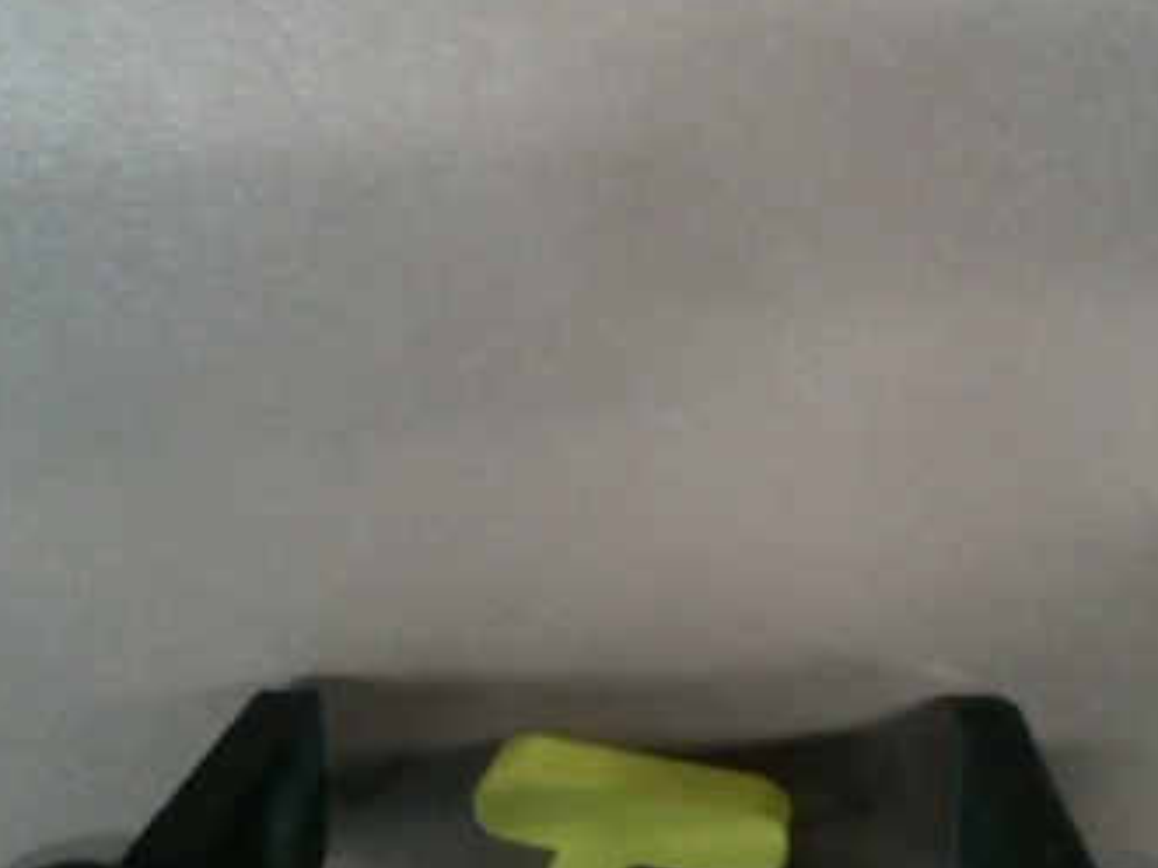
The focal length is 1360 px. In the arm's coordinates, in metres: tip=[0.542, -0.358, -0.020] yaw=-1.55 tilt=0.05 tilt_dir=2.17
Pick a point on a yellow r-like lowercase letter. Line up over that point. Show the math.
Yellow r-like lowercase letter: pixel (638, 859)
Spot straight below the gripper: (636, 790)
Offset right in the image: about 0.002 m
Offset up in the image: about 0.003 m
Image right, in the arm's axes = (cos(yaw), sin(yaw)) = (cos(-1.55), sin(-1.55)) = (0.021, -1.000)
Image up, in the arm's axes = (-sin(yaw), cos(yaw)) = (1.000, 0.021)
Move = offset right * image right + offset up * image up = 0.002 * (0.021, -1.000) + 0.003 * (1.000, 0.021) = (0.003, -0.002) m
Target = tip + move = (0.542, -0.358) + (0.003, -0.002) = (0.545, -0.360) m
Distance to move = sqrt(0.003^2 + (-0.002)^2) = 0.004 m
Lined up before moving (within 0.02 m)? 0.004 < 0.02, so yes
